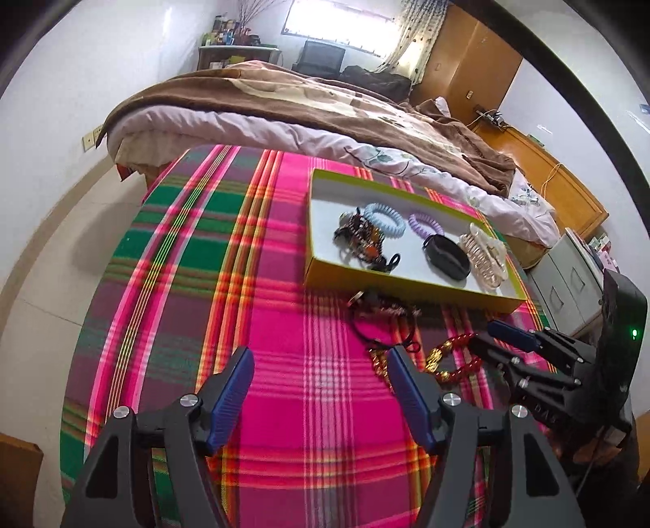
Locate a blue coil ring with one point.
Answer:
(384,219)

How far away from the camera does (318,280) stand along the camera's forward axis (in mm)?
194

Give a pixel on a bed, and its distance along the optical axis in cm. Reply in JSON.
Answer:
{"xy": [305, 106], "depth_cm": 71.6}

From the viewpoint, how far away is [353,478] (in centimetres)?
12.1

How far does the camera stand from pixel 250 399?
0.454ft

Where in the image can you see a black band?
[447, 252]

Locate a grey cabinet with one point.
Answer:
[569,280]

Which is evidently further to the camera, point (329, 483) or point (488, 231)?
point (488, 231)

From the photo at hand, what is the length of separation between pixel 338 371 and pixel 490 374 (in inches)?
6.49

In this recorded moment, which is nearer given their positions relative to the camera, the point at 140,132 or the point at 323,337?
the point at 323,337

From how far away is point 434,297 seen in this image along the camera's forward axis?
0.709 ft

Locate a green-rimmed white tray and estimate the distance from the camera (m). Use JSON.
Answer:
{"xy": [410, 280], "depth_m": 0.193}

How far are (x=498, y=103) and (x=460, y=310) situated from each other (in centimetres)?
247.5

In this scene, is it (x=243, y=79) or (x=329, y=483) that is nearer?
(x=329, y=483)

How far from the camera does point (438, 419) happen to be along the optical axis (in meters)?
0.070

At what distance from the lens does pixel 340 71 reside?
1827mm

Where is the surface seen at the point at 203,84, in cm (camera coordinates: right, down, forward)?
(-37.4, -63.0, 53.1)

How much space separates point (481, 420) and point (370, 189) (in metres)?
0.279

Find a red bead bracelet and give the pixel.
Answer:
[455,358]

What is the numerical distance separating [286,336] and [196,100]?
684 mm

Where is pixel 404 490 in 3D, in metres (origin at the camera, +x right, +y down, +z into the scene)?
(0.056, 0.140, 0.120)

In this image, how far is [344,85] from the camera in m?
1.391

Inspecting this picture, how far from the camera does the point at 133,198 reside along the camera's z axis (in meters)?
0.868
